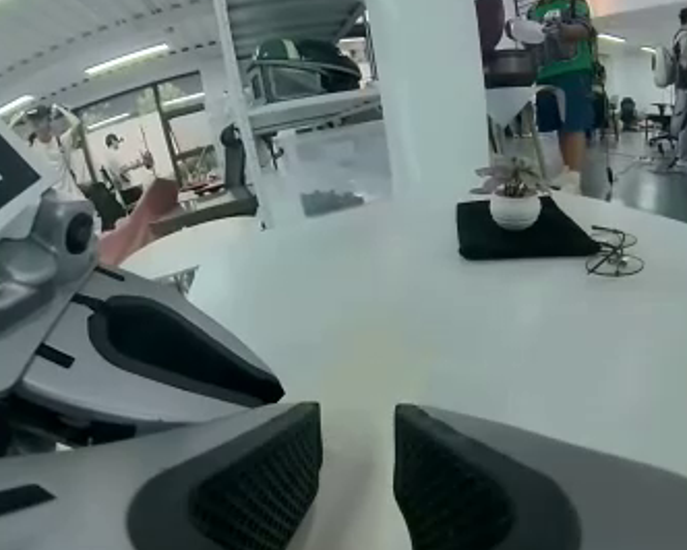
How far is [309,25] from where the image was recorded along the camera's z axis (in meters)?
1.190

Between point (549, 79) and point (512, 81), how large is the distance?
0.402 meters

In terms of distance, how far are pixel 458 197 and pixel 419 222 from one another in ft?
0.446

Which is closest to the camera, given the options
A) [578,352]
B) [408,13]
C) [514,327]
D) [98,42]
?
[578,352]

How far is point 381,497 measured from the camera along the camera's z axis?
124 mm

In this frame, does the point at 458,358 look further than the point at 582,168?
No

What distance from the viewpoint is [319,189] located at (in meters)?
1.170

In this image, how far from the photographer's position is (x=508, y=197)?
0.330 meters

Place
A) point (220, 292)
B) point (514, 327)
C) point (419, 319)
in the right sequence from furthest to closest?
point (220, 292) → point (419, 319) → point (514, 327)

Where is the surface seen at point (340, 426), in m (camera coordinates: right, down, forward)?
(-0.002, 0.083, 0.163)

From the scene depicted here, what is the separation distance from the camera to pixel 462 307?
0.240 meters

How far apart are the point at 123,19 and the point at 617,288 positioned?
4.956 meters

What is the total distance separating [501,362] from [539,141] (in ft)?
6.173

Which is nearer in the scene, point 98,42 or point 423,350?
point 423,350

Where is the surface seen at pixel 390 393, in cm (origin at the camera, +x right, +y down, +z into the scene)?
(2.7, 7.0, 17.7)

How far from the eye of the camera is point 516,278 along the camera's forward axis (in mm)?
259

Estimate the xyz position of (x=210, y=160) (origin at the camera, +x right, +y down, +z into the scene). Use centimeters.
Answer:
(-231.0, -195.0, 496.7)

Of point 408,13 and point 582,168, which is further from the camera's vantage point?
point 582,168

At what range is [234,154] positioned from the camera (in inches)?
95.34

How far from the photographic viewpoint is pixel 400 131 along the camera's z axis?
0.848 meters

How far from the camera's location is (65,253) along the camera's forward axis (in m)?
0.105

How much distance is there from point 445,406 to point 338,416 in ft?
0.196

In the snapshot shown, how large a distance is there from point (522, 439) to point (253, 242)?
0.475 m
